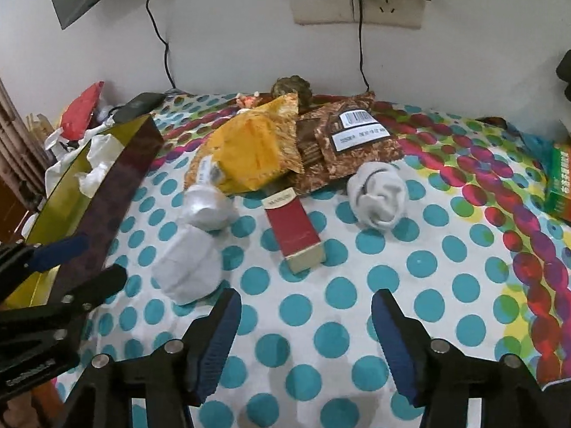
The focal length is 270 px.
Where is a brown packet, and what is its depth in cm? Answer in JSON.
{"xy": [350, 139], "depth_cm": 21.6}
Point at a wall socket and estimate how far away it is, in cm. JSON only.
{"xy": [358, 5], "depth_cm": 23.8}
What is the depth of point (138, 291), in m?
0.210
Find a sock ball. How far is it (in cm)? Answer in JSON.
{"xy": [378, 195], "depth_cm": 18.4}
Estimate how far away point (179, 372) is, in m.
0.067
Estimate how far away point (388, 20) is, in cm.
24.3
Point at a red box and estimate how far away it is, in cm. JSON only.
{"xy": [295, 234], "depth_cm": 19.0}
